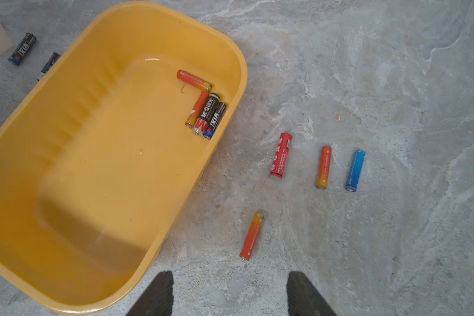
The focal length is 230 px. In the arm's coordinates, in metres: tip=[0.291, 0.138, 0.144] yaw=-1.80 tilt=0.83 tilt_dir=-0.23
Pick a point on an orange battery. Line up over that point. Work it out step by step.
Orange battery: at (251, 235)
Going straight down, the gripper lands at: (231, 261)
Error right in the picture: about 0.020 m
Error up in the picture: about 0.021 m
Picture right, in the arm's axes = (cos(yaw), sin(yaw)) = (cos(-1.80), sin(-1.80)) = (-0.227, -0.974)
Picture up, in the arm's axes = (-sin(yaw), cos(yaw)) = (0.974, -0.227)
Move = error right * picture right + error up * picture up = 0.020 * (-0.227, -0.974) + 0.021 * (0.974, -0.227) = (0.016, -0.024) m
Target = tip + move = (0.291, 0.138) + (0.016, -0.024) = (0.307, 0.114) m
Length of the move = sqrt(0.016^2 + (-0.024)^2) = 0.029 m
Lined up already (within 0.02 m)? 0.029 >= 0.02, so no
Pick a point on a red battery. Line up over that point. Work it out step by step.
Red battery: at (280, 155)
Going straight down, the gripper lands at: (231, 261)
Error right in the picture: about 0.053 m
Error up in the picture: about 0.098 m
Picture right, in the arm's axes = (cos(yaw), sin(yaw)) = (cos(-1.80), sin(-1.80)) = (-0.227, -0.974)
Picture up, in the arm's axes = (-sin(yaw), cos(yaw)) = (0.974, -0.227)
Move = error right * picture right + error up * picture up = 0.053 * (-0.227, -0.974) + 0.098 * (0.974, -0.227) = (0.083, -0.074) m
Target = tip + move = (0.291, 0.138) + (0.083, -0.074) = (0.374, 0.064) m
Length of the move = sqrt(0.083^2 + (-0.074)^2) = 0.111 m
Lined up already (within 0.02 m)? 0.111 >= 0.02, so no
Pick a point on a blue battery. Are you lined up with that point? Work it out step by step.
Blue battery: at (354, 170)
Going straight down, the gripper lands at: (231, 261)
Error right in the picture: about 0.133 m
Error up in the picture: about 0.083 m
Picture right, in the arm's axes = (cos(yaw), sin(yaw)) = (cos(-1.80), sin(-1.80)) = (-0.227, -0.974)
Picture up, in the arm's axes = (-sin(yaw), cos(yaw)) = (0.974, -0.227)
Move = error right * picture right + error up * picture up = 0.133 * (-0.227, -0.974) + 0.083 * (0.974, -0.227) = (0.051, -0.148) m
Target = tip + move = (0.291, 0.138) + (0.051, -0.148) = (0.342, -0.010) m
Length of the move = sqrt(0.051^2 + (-0.148)^2) = 0.157 m
Lined up (within 0.02 m)? 0.157 >= 0.02, so no
